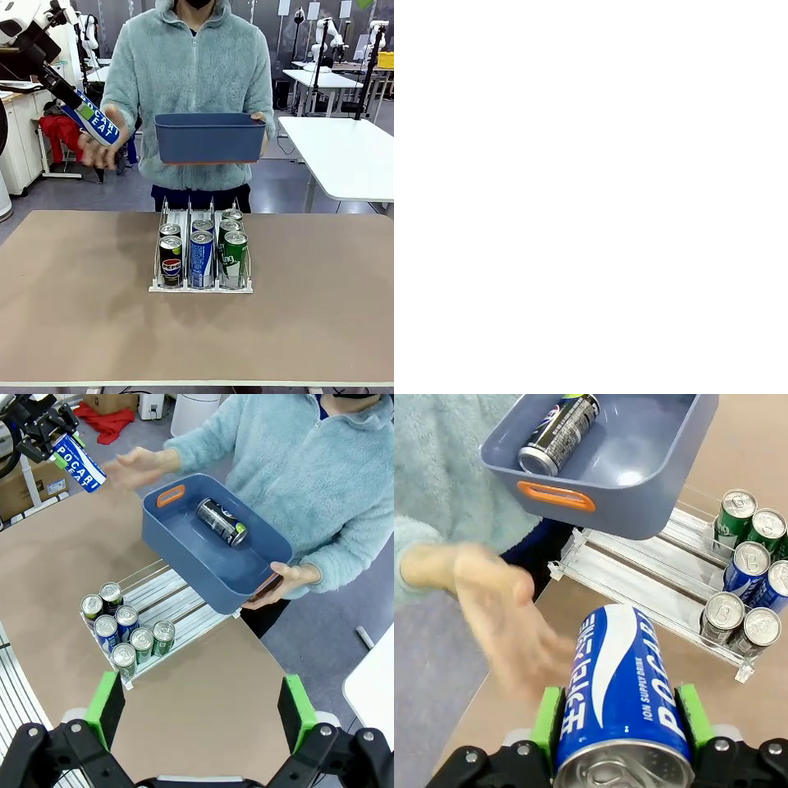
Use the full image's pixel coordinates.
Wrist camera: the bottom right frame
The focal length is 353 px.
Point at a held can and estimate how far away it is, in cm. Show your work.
Position in the image: (619, 690)
Opposite edges: (564, 714), (676, 710)
Size in the image = sqrt((676 - 564)^2 + (714 - 710)^2) = 112 px
Actual size: about 4.2 cm
Depth = focal length * actual size / size in the image = 353 * 4.2 / 112 = 13.2 cm
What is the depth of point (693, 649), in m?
0.560
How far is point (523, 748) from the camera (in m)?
0.102
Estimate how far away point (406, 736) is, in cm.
141.0
